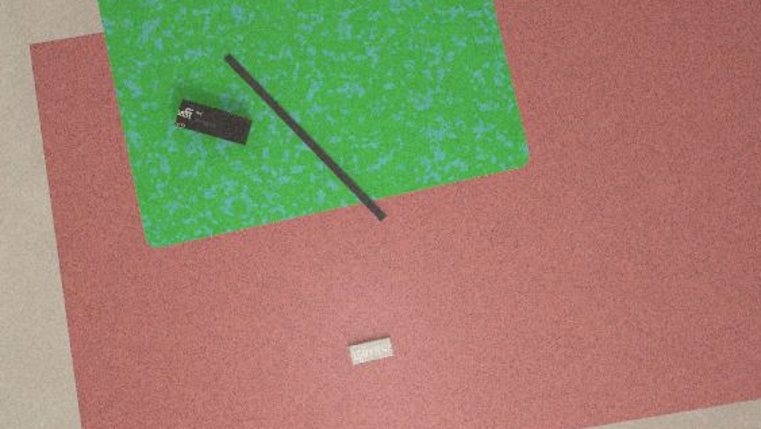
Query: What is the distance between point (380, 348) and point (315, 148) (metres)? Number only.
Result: 0.259
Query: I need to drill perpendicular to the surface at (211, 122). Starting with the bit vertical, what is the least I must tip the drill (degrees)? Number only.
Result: 0
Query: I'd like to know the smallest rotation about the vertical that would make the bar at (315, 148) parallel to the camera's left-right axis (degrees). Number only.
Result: 46
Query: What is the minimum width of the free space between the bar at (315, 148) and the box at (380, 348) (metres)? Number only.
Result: 0.141
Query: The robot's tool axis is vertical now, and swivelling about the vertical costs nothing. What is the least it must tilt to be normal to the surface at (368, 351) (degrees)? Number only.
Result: 1
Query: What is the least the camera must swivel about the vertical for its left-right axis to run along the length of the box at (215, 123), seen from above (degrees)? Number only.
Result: 16
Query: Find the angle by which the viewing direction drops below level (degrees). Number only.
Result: 86
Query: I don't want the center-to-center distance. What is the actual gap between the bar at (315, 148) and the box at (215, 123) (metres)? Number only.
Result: 0.028
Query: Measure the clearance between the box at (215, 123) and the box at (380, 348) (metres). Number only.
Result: 0.280
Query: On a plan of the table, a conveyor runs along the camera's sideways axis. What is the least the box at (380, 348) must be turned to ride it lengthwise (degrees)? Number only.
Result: 13
